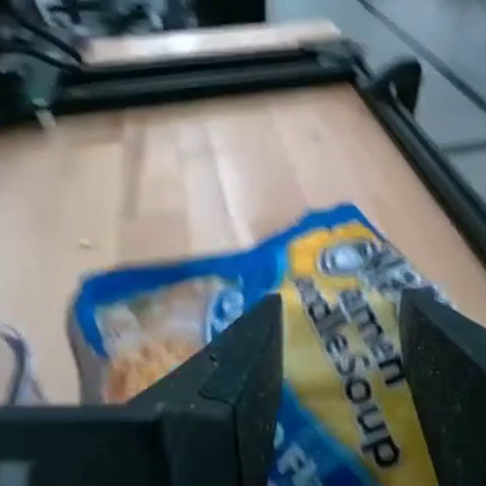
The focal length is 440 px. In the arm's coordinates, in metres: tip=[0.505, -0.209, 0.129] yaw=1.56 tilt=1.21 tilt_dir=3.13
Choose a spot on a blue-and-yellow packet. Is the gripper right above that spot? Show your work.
Blue-and-yellow packet: pixel (312, 311)
Spot straight below the gripper: (333, 371)
Offset right in the picture: about -0.005 m
Offset up in the picture: about 0.021 m
Picture right, in the arm's axes = (cos(yaw), sin(yaw)) = (cos(1.56), sin(1.56)) = (0.011, 1.000)
Picture up, in the arm's axes = (-sin(yaw), cos(yaw)) = (-1.000, 0.011)
Move = offset right * picture right + offset up * picture up = -0.005 * (0.011, 1.000) + 0.021 * (-1.000, 0.011) = (-0.021, -0.005) m
Target = tip + move = (0.505, -0.209) + (-0.021, -0.005) = (0.484, -0.214) m
Distance to move = sqrt((-0.021)^2 + (-0.005)^2) = 0.022 m
Lined up (within 0.02 m)? 0.022 >= 0.02, so no
